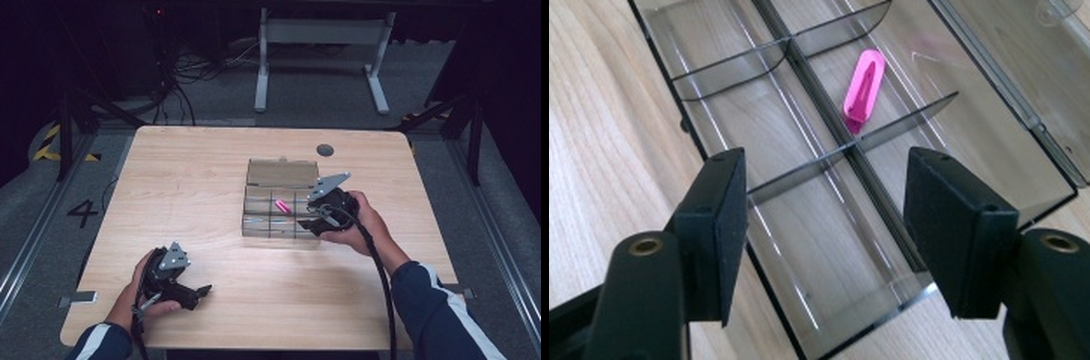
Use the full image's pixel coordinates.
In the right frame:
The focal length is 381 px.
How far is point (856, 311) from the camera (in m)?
0.165
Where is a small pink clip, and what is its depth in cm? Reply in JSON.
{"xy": [865, 90], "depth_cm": 19.6}
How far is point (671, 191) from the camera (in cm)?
17.3
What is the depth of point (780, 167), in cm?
18.3
